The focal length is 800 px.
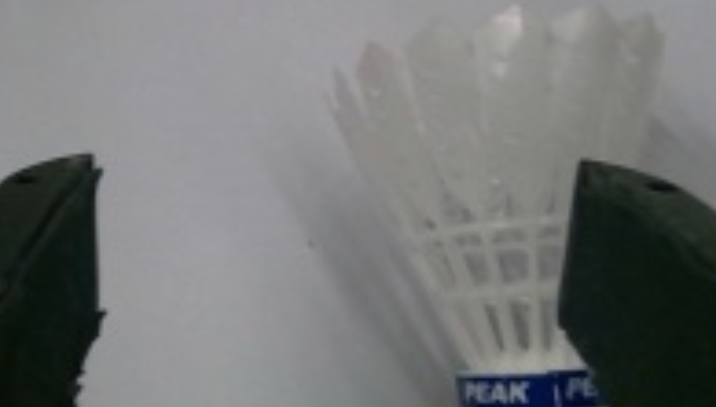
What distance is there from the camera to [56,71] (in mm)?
215

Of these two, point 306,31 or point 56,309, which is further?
point 306,31

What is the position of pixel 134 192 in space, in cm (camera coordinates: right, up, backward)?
(-5.6, 0.3, -19.5)

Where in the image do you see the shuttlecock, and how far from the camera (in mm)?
(512, 262), 133 mm

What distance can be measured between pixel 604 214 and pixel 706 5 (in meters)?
0.121

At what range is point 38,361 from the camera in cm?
7.6

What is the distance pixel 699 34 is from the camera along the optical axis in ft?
0.625

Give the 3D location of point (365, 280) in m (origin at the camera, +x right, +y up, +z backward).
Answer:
(0.001, -0.017, -0.177)

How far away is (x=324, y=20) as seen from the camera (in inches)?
8.19

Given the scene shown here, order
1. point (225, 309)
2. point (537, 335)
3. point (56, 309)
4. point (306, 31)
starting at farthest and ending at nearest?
point (306, 31) > point (225, 309) > point (537, 335) > point (56, 309)

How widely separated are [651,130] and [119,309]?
0.126 meters

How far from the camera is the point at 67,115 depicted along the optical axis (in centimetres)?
20.8

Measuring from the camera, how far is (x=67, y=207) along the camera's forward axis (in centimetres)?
8.7

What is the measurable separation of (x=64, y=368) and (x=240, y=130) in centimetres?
11.9

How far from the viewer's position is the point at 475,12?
0.662 feet

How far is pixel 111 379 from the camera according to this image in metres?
0.176

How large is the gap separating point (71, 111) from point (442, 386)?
12.0cm

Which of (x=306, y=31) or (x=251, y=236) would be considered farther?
(x=306, y=31)
